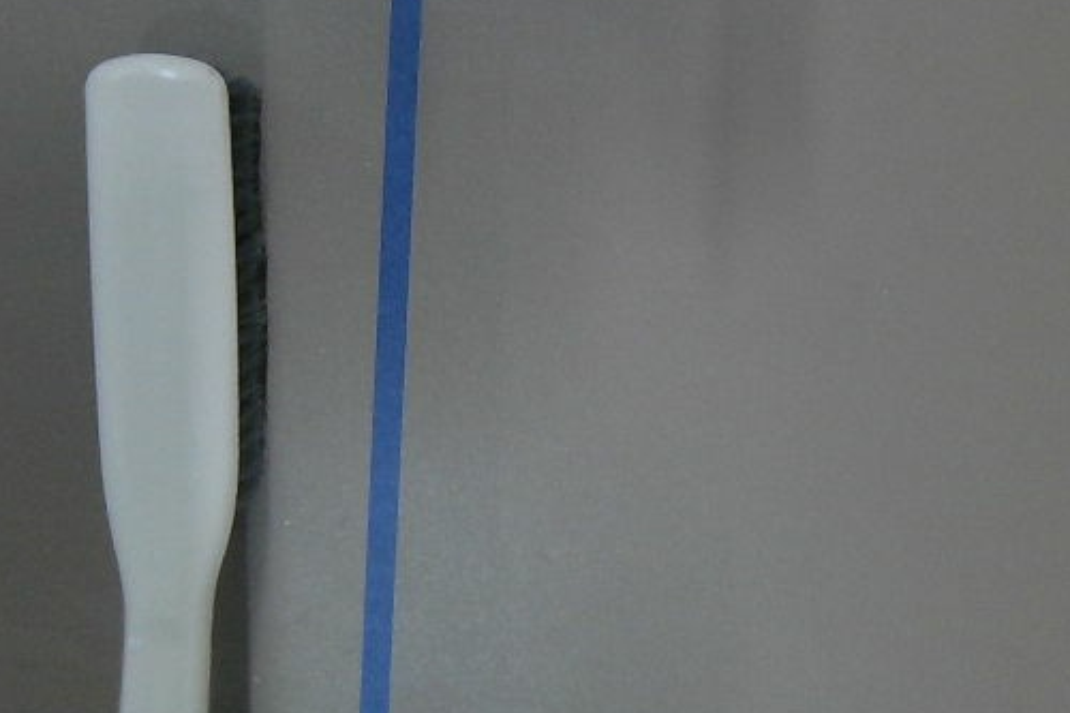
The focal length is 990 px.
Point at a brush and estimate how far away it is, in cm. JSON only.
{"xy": [172, 140], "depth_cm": 28.2}
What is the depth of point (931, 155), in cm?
34.2
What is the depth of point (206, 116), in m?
0.284
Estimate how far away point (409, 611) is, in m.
0.342
